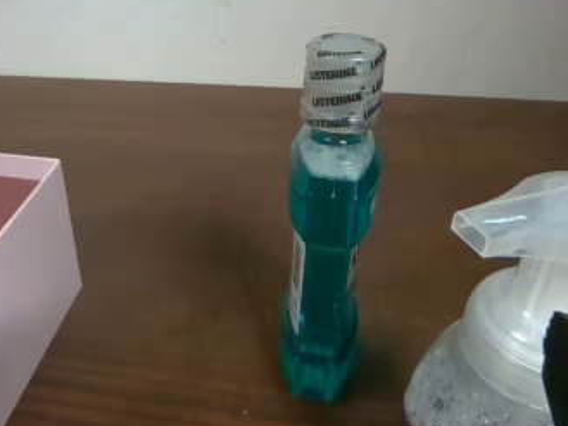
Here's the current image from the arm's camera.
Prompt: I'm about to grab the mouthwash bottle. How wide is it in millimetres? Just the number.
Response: 33

